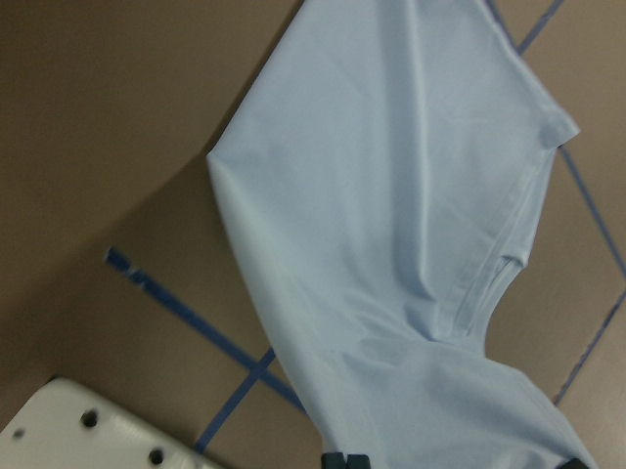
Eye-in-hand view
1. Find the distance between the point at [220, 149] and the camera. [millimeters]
345 mm
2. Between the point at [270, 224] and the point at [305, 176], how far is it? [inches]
2.0 in
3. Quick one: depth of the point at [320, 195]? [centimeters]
38.9 cm
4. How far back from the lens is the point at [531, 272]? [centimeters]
53.8 cm
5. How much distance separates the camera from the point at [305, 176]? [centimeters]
38.1 cm
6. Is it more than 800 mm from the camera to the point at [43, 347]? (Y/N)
N
